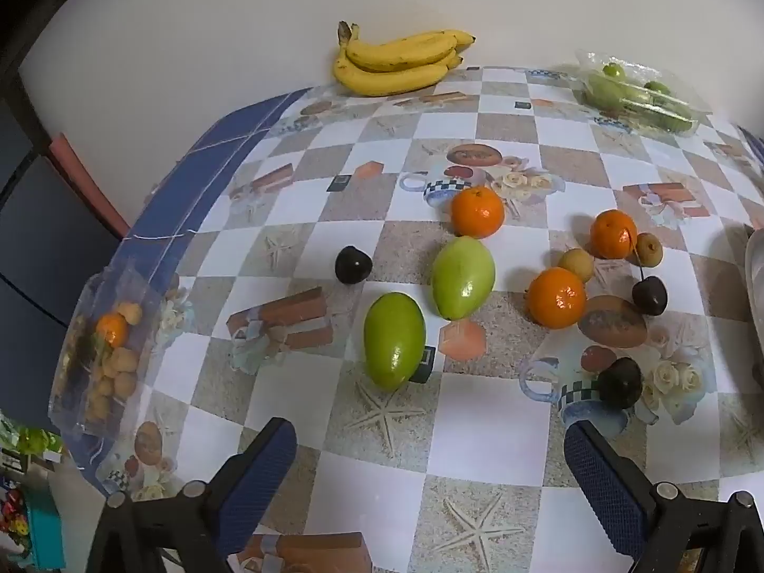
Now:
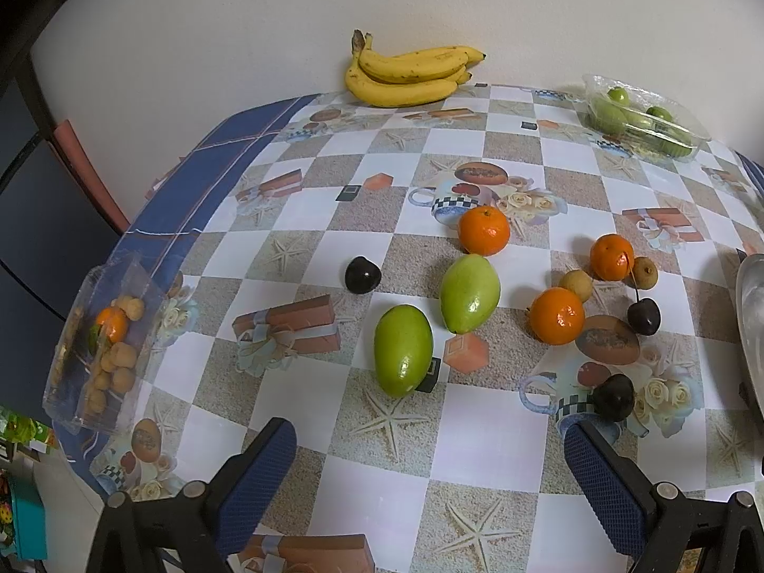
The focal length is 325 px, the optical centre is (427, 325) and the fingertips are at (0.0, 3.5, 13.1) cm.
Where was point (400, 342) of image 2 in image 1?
[390, 331]
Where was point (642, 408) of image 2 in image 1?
[651, 393]
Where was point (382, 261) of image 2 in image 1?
[373, 250]
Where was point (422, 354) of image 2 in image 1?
[414, 343]
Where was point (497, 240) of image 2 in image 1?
[491, 221]
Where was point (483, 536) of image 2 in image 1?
[483, 533]
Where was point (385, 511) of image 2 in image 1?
[381, 508]
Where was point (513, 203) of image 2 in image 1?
[508, 183]
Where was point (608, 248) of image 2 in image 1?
[608, 225]
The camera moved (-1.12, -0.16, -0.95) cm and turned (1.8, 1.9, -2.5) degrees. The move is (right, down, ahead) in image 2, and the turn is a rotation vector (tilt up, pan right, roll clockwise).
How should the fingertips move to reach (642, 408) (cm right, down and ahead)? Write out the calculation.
Same point in image 1: (651, 393)
Lens distortion: too large to triangulate
Estimated depth ≈ 18.1 cm
Right of the camera ≈ 14.7 cm
Down from the camera ≈ 5.7 cm
Offset = (right, down, depth) − fingertips = (14.7, 5.7, 18.1) − (0.0, 3.5, 13.1) = (14.7, 2.2, 5.0) cm
Between the fingers? no
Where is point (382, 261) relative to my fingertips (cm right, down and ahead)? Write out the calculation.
Same point in image 1: (373, 250)
Lens distortion: small
Without the rotation = (373, 250) rotated by (-1.8, -1.9, 2.5) degrees = (365, 258)
Disparity in x = 365 − 382 = -17 px
Pixels from centre = 365 − 427 = -62 px
Depth = (focal length × move right − pixels from centre × move ahead) / disparity = (325 × (-1.12) − (-62) × (-0.95)) / (-17) = (-364 − 58.9) / (-17) = -422.9 / (-17) = 24.9 cm
Right of the camera ≈ -3.6 cm
Down from the camera ≈ -5.0 cm
Offset = (right, down, depth) − fingertips = (-3.6, -5.0, 24.9) − (0.0, 3.5, 13.1) = (-3.6, -8.5, 11.8) cm
Between the fingers? no
